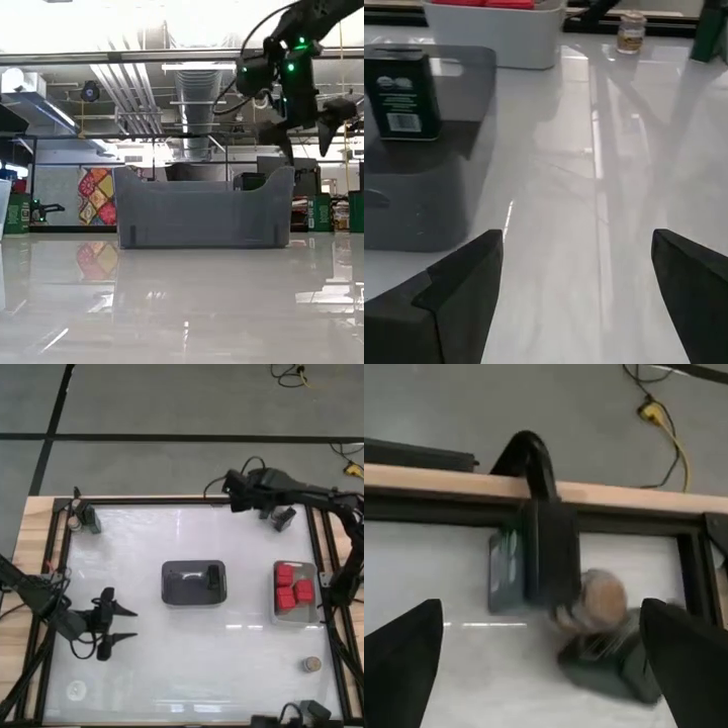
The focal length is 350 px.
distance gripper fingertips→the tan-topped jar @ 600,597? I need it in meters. The tan-topped jar @ 600,597 sits 0.116 meters from the gripper's fingertips.
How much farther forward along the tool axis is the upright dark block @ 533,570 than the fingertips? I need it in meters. The forward distance from the fingertips along the gripper's pointing direction to the upright dark block @ 533,570 is 0.080 meters.
